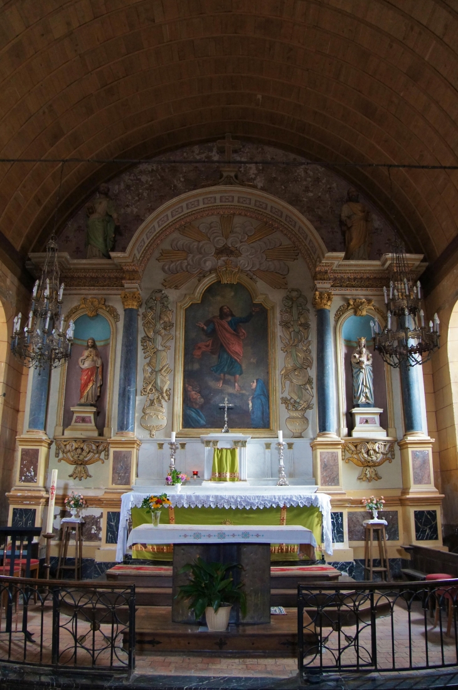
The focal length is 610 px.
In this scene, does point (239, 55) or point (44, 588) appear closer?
point (44, 588)

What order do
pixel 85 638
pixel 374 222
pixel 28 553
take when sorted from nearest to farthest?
pixel 85 638 < pixel 28 553 < pixel 374 222

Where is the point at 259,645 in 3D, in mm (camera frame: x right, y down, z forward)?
(297, 2933, 5949)

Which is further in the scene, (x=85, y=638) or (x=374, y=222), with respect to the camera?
(x=374, y=222)

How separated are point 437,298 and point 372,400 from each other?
2292mm

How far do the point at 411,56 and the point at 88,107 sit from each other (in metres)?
5.59

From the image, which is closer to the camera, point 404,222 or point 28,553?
point 28,553

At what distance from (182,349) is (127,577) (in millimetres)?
4995

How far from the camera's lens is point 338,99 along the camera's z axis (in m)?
11.1

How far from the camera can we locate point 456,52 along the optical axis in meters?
8.66

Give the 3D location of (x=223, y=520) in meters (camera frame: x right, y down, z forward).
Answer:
(-0.08, 2.68, 9.34)

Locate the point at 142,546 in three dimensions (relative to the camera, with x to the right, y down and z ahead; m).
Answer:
(-1.31, 3.06, 9.28)

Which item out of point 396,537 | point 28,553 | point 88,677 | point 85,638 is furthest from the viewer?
point 396,537

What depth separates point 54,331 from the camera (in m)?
8.97

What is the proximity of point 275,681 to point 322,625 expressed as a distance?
79.2 inches

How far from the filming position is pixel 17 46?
9.06 m

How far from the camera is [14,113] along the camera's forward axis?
9.84 meters

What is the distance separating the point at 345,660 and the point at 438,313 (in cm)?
717

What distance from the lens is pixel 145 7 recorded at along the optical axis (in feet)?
31.3

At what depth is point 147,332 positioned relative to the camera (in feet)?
39.8

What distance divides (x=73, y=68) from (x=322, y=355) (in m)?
6.63

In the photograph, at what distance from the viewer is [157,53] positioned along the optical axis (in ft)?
34.5

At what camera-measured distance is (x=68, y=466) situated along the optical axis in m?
11.1
